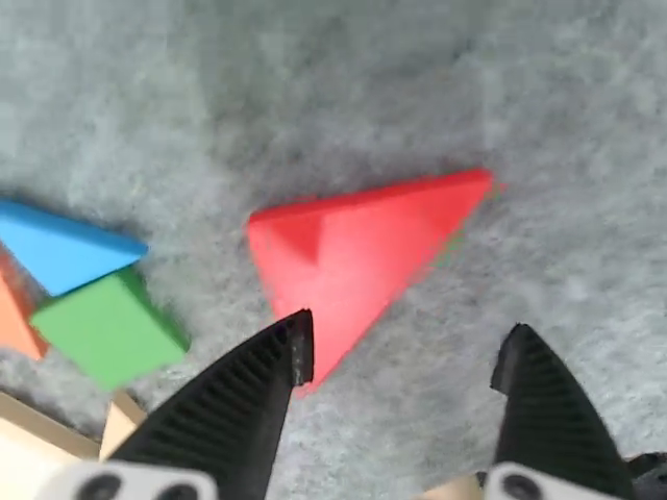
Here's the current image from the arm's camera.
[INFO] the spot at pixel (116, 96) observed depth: 12.1 centimeters
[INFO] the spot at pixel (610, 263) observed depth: 14.5 centimeters
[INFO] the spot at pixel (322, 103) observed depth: 12.3 centimeters
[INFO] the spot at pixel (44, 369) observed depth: 16.7 centimeters
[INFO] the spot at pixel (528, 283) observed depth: 14.9 centimeters
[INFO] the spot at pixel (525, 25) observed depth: 11.3 centimeters
